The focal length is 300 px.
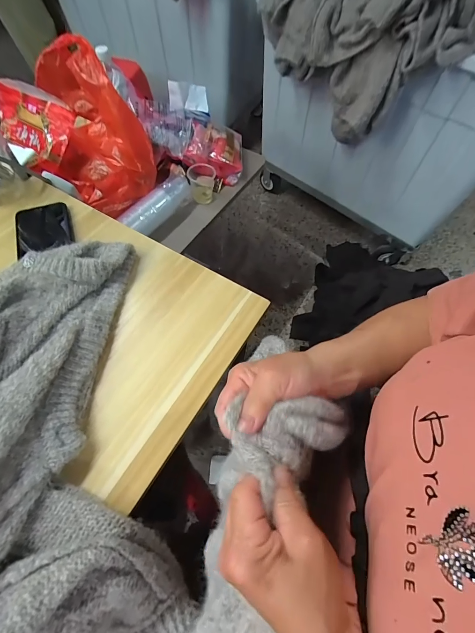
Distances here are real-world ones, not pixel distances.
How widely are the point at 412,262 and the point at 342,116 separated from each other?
0.734m

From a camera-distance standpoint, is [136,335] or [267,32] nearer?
[136,335]

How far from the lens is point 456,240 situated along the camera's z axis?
4.717 feet

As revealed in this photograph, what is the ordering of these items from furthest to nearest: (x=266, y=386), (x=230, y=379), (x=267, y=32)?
(x=267, y=32) → (x=230, y=379) → (x=266, y=386)

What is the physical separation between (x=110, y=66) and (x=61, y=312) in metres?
0.687

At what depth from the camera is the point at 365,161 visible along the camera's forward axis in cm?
104.2

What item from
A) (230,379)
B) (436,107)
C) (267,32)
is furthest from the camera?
(267,32)

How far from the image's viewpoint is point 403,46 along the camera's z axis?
70.3cm

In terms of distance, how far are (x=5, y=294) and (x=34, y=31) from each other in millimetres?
1616

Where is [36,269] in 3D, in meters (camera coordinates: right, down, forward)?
(-0.255, -0.059, 0.385)

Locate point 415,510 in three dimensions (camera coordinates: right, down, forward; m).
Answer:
(0.113, 0.123, 0.193)

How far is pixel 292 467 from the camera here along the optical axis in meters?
0.231

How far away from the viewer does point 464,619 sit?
0.149 meters

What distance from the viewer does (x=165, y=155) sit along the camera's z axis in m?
0.764

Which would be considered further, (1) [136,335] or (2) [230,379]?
(1) [136,335]

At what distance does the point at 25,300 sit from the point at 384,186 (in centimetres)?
119.9

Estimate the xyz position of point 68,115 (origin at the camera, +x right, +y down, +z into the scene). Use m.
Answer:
(-0.323, -0.385, 0.583)

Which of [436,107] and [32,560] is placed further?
[436,107]

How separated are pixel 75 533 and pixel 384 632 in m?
0.256

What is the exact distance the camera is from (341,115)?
916 mm

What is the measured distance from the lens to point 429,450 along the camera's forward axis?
20.1cm

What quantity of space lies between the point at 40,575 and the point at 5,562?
0.034 m

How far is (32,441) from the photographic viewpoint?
0.995 ft
